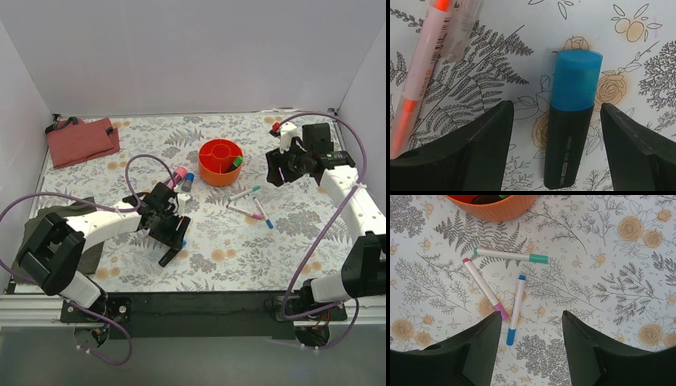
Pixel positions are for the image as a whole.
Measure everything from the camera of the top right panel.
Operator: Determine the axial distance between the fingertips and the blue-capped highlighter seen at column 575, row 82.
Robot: Around 0.006m
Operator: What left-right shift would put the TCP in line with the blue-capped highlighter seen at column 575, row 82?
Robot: 0.010m right
